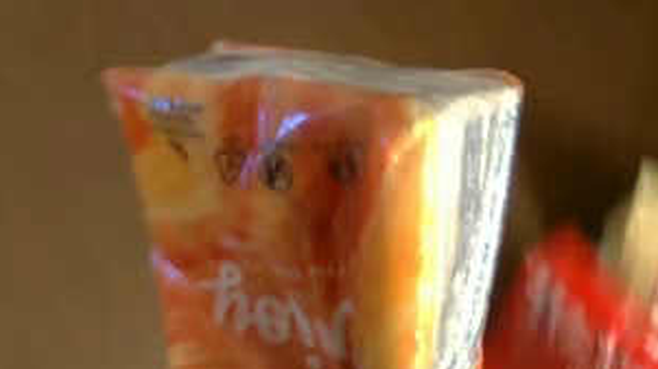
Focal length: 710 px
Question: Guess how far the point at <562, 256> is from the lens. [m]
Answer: 0.299 meters

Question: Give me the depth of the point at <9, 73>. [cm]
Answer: 28.1 centimeters

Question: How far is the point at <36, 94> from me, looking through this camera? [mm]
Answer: 284 millimeters

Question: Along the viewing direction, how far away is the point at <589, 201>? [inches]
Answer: 14.6 inches

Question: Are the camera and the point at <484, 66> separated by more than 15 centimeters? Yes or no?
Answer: Yes

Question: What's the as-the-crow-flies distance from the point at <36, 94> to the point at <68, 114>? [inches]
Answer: 0.5 inches

